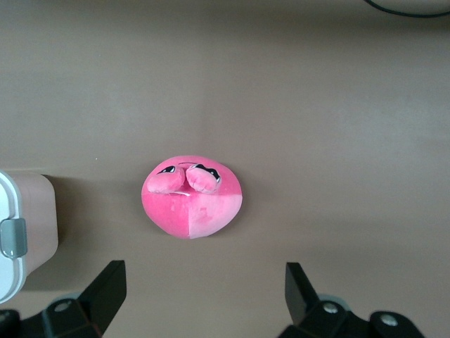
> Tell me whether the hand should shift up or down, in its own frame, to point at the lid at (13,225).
down
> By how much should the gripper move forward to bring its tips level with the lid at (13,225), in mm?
266 mm
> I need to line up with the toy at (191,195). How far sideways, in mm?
44 mm left
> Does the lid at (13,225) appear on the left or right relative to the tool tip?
left
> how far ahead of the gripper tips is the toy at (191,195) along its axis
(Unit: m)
0.280 m
